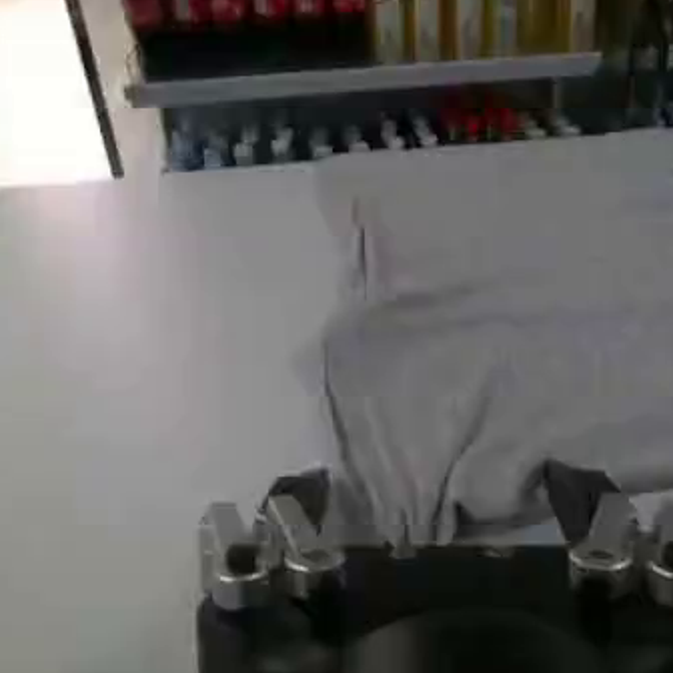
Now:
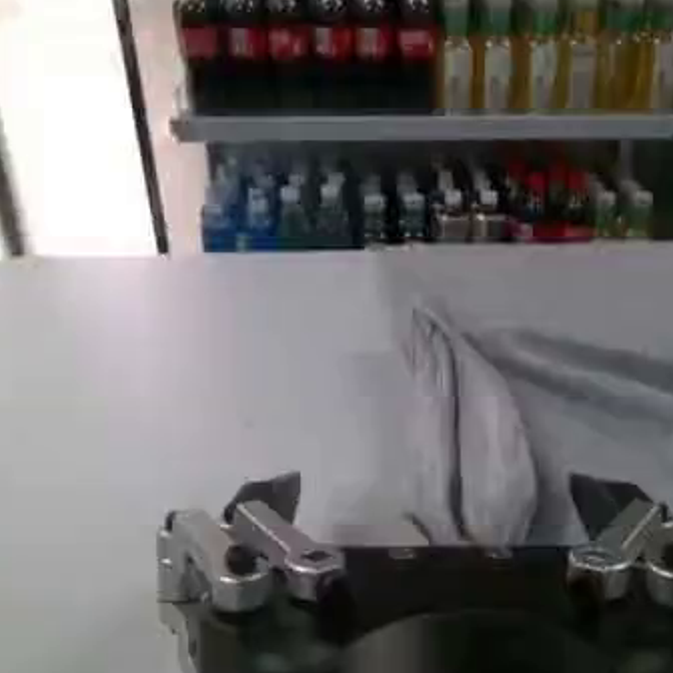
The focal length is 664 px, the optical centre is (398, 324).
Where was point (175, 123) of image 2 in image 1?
[128, 90]
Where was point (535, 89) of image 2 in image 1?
[463, 37]
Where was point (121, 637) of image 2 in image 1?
[123, 381]
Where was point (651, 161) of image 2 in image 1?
[580, 100]
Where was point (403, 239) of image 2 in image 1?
hidden
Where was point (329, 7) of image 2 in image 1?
out of view
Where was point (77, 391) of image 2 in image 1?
[71, 265]
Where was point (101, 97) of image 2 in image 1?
[52, 74]
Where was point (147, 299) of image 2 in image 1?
[118, 207]
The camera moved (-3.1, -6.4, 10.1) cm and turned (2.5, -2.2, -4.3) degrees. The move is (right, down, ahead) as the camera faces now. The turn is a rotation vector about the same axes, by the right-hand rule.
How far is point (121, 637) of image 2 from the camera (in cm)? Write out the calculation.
Match in image 1: (123, 381)
Lens distortion: small
Corrected for the turn = (123, 381) rotated by (-2.5, 2.2, 4.3) degrees = (147, 390)
Shift in y = 390 − 637 = -247 px
Pixels from centre = 390 − 324 = 66 px
Depth = (focal length × move down − pixels from centre × move ahead) ÷ shift = (664 × (-6.4) − 66 × 10.1) ÷ (-247) = (-4249.6 − 666.6) ÷ (-247) = -4916.2 ÷ (-247) = 19.9 cm
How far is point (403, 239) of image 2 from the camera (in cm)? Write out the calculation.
Match in image 1: hidden, so can't triangulate
Depth by eye ≈ 125.6 cm
